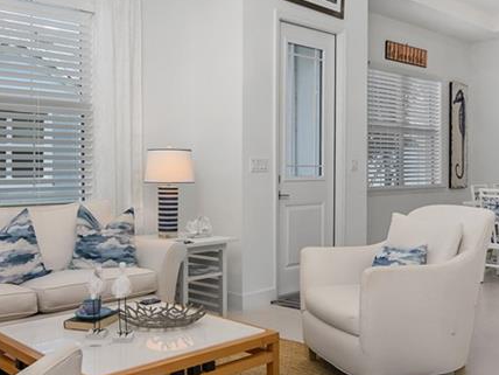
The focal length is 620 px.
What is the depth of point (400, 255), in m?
3.285
